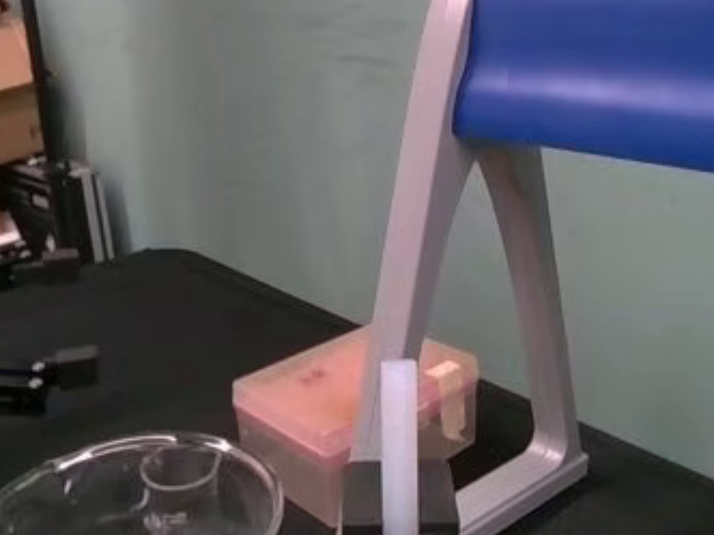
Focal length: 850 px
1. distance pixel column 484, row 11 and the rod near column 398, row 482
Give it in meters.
Roughly 0.225 m in a straight line.
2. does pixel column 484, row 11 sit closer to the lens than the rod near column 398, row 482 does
no
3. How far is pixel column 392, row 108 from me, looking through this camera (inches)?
Looks like 38.9 in.
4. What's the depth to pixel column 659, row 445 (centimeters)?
It's roughly 82.8 cm from the lens.
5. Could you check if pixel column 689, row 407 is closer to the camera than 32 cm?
no
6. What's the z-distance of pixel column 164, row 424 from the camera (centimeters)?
Its depth is about 54.7 cm.
